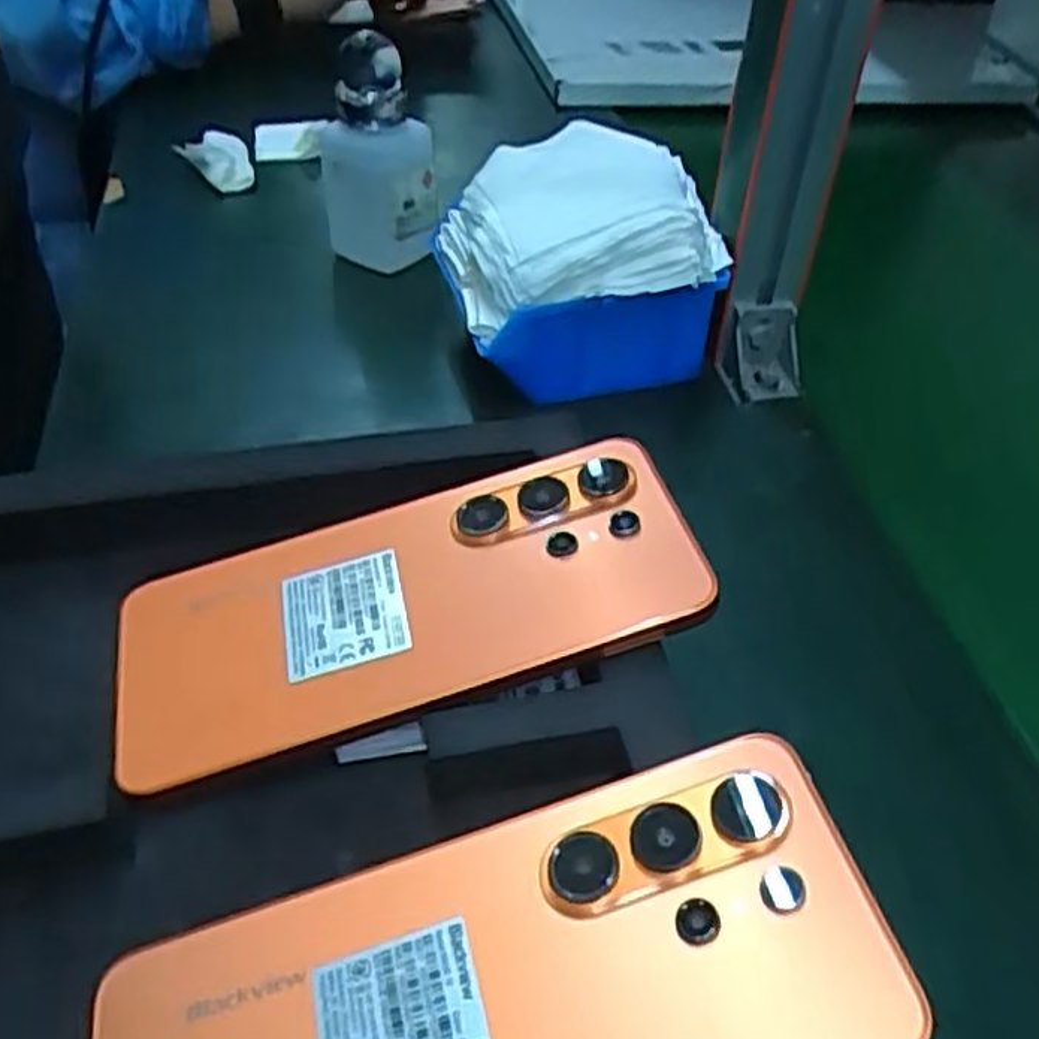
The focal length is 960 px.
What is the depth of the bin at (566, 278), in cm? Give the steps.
Edges: (436, 260), (732, 260)
True size across the view ≈ 15.5 cm
Size in pixels = 732 - 436 = 296 px
Distance from the camera = focal length · true size / size in pixels = 960 · 15.5 / 296 = 50.3 cm
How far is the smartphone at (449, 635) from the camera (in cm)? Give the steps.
Edges: (113, 700), (686, 521)
True size across the view ≈ 17.6 cm
Size in pixels = √((686 - 113)² + (700 - 521)²) = 600 px
Distance from the camera = focal length · true size / size in pixels = 960 · 17.6 / 600 = 28.2 cm
